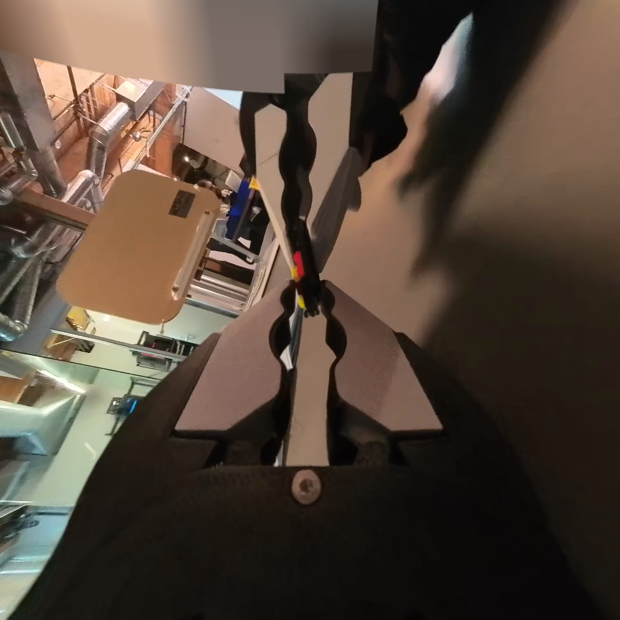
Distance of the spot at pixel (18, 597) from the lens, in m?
4.142m
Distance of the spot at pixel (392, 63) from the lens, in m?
0.171m
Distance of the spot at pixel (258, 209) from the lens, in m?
3.193m
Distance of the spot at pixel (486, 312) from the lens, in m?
0.111m
